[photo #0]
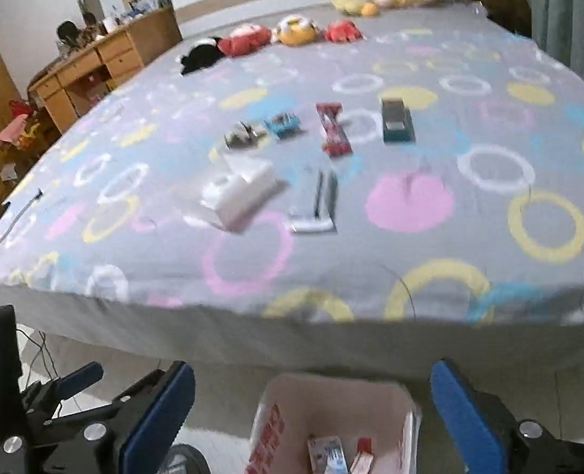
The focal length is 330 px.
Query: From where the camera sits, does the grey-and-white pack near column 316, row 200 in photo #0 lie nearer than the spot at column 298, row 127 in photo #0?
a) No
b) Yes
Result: b
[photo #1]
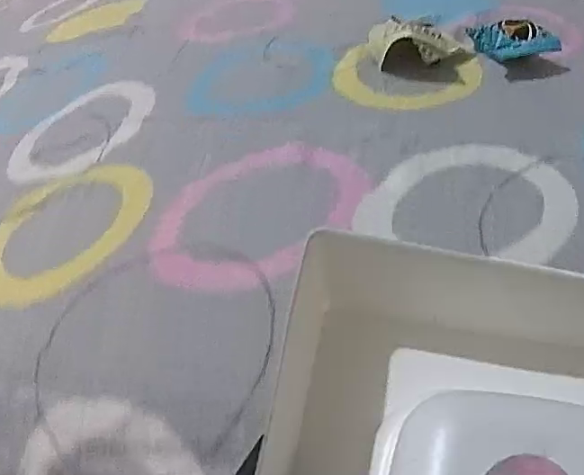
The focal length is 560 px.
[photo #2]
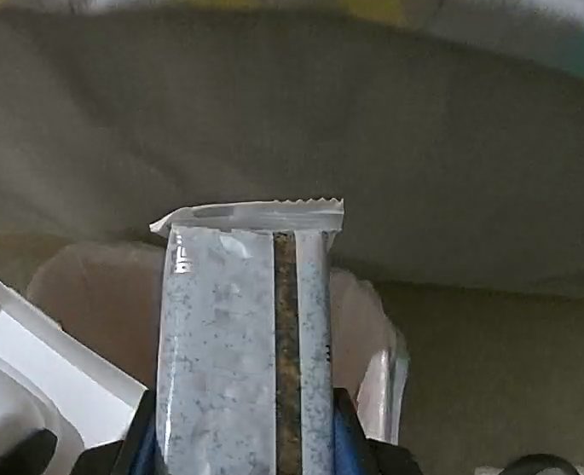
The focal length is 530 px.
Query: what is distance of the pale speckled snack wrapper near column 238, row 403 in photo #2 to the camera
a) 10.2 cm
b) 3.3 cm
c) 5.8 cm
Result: a
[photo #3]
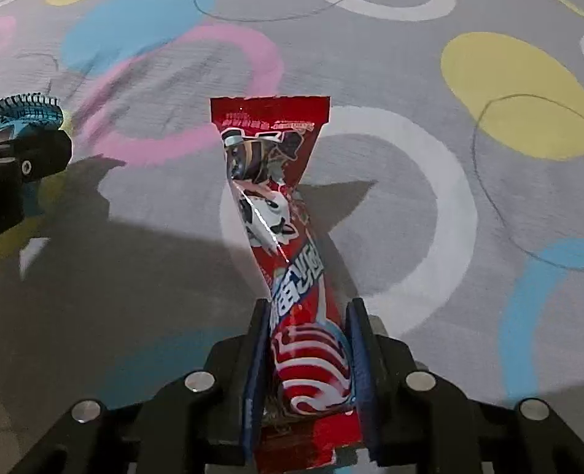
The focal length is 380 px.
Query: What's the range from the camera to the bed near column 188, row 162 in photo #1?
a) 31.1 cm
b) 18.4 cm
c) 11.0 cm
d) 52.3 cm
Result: a
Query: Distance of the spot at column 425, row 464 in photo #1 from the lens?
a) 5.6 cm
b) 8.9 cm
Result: b
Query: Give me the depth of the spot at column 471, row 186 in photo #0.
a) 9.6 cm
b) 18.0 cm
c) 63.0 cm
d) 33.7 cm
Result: d
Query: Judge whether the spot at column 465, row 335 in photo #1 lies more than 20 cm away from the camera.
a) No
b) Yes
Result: a
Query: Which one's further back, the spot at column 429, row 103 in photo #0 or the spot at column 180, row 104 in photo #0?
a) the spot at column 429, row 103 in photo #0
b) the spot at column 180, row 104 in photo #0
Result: b
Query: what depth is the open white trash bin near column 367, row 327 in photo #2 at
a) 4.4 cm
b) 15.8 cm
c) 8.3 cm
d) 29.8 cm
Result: d
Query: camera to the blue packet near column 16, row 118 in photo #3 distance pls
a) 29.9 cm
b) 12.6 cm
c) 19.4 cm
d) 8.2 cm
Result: b
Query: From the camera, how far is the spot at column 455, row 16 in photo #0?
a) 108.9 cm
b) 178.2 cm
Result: a
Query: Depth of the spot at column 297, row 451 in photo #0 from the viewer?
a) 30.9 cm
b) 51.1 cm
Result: b
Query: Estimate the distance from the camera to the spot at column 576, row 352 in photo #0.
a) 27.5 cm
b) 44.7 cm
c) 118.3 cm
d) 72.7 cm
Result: a
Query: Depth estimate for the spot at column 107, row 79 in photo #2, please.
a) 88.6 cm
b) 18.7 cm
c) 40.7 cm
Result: b
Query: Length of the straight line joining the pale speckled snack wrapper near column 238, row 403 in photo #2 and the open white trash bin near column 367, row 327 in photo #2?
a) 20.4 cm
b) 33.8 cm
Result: a
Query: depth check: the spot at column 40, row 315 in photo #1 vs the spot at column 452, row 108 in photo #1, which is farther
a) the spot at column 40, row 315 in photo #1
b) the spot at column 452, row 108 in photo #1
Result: b
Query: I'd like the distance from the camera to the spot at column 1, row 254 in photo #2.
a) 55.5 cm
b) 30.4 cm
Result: a
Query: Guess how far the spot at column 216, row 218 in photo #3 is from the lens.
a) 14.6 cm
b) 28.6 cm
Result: a
